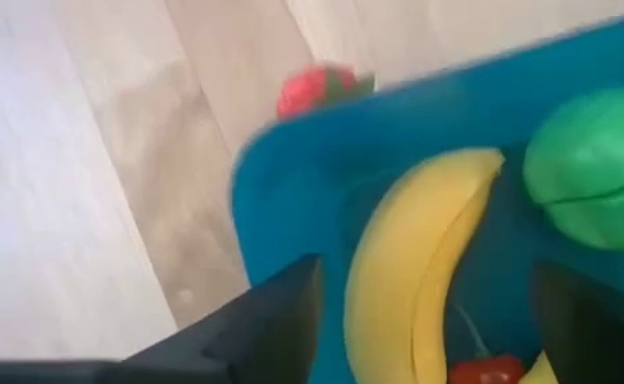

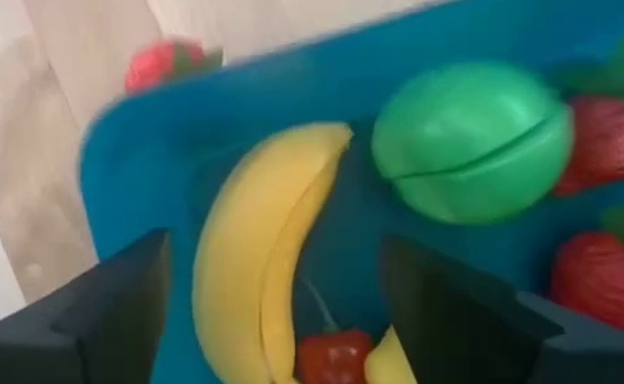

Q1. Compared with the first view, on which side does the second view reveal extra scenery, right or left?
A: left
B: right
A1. B

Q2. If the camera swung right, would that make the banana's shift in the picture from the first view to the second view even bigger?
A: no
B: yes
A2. B

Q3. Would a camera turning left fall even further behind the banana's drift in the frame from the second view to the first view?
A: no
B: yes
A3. B

